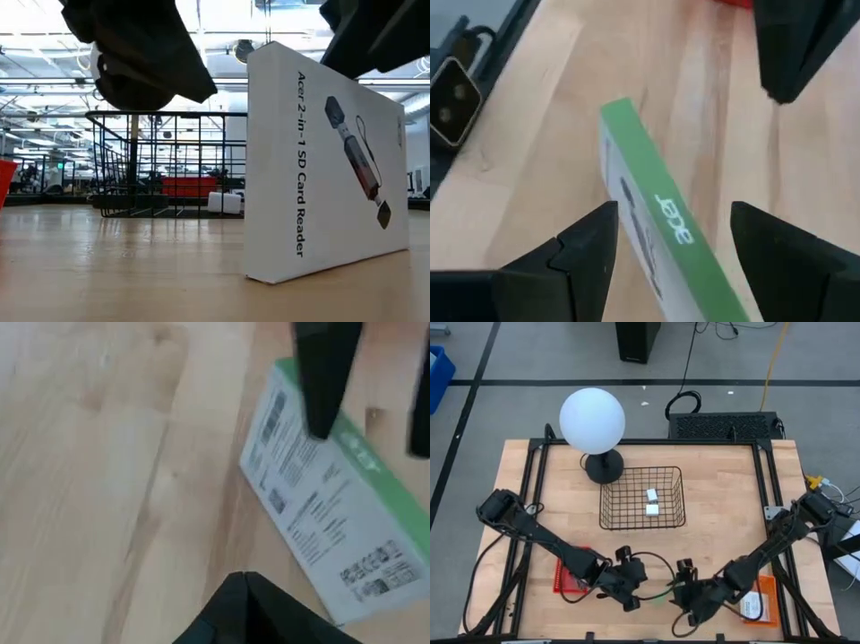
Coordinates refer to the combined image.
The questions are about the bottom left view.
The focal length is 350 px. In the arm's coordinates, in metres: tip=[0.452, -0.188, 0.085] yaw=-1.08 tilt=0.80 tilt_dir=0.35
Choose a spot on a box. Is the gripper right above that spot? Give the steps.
Box: at (349, 518)
Going straight down, the gripper lands at: (205, 626)
Error right in the image ≈ 0.054 m
Error up in the image ≈ 0.036 m
Image right, in the arm's axes = (cos(yaw), sin(yaw)) = (cos(-1.08), sin(-1.08)) = (0.471, -0.882)
Image up, in the arm's axes = (-sin(yaw), cos(yaw)) = (0.882, 0.471)
Move = error right · image right + error up · image up = 0.054 · (0.471, -0.882) + 0.036 · (0.882, 0.471) = (0.057, -0.031) m
New position = tip + move = (0.452, -0.188) + (0.057, -0.031) = (0.509, -0.219) m
Length of the move = √(0.057² + (-0.031)²) = 0.065 m
Lined up (within 0.02 m)? 0.065 ≥ 0.02, so no
